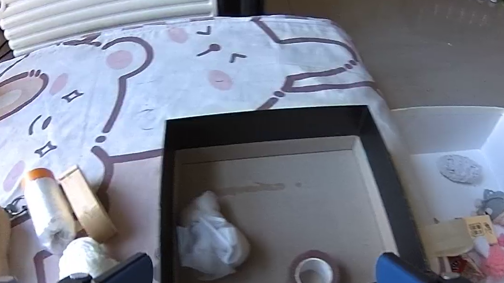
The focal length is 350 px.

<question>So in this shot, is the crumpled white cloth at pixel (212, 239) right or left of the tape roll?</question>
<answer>left</answer>
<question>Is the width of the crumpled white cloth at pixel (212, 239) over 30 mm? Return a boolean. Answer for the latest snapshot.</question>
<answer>true</answer>
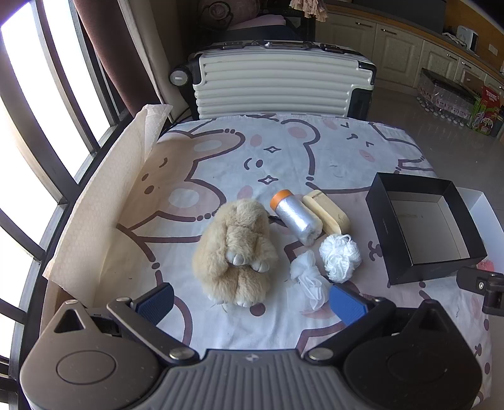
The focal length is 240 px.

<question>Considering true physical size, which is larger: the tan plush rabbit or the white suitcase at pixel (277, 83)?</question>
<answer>the white suitcase</answer>
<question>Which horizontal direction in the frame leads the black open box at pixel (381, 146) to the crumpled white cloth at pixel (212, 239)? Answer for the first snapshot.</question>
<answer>left</answer>
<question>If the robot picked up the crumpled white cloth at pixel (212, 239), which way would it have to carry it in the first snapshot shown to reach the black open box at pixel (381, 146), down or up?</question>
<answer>up</answer>
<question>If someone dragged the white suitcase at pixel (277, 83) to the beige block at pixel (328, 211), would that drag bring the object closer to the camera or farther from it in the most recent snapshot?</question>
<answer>closer</answer>
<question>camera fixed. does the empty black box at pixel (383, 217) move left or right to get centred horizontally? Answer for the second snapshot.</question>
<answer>left</answer>
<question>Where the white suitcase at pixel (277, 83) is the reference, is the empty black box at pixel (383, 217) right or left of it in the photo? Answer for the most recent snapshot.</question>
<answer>right</answer>
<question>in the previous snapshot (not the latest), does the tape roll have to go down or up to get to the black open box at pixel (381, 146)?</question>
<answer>up</answer>
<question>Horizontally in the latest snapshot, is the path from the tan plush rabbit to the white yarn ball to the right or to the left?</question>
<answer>right</answer>
